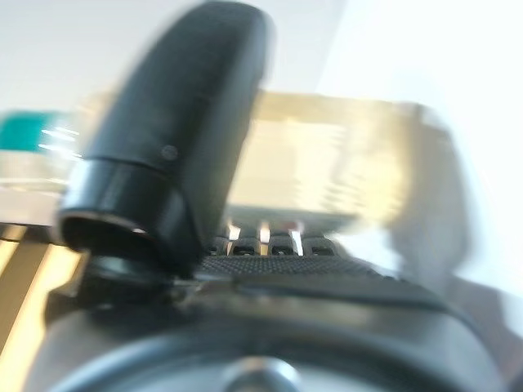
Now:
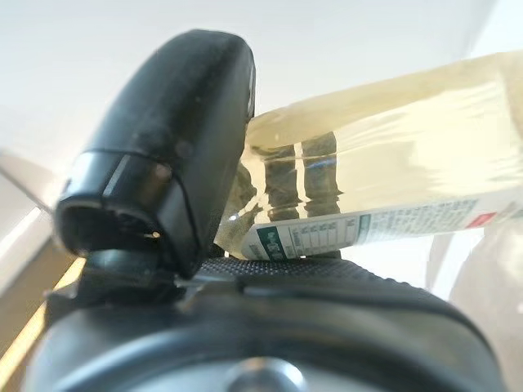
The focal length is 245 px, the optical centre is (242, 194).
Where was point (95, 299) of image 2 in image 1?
on the gripper
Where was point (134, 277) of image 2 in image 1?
on the gripper
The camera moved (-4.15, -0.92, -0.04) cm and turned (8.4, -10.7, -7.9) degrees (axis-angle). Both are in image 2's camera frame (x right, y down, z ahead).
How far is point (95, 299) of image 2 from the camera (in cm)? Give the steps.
Match in image 1: it moves with the camera, so can't triangulate
Depth by eye ≈ 5.5 cm
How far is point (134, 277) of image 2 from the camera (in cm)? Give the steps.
Match in image 1: it moves with the camera, so can't triangulate
Depth by eye ≈ 5.4 cm
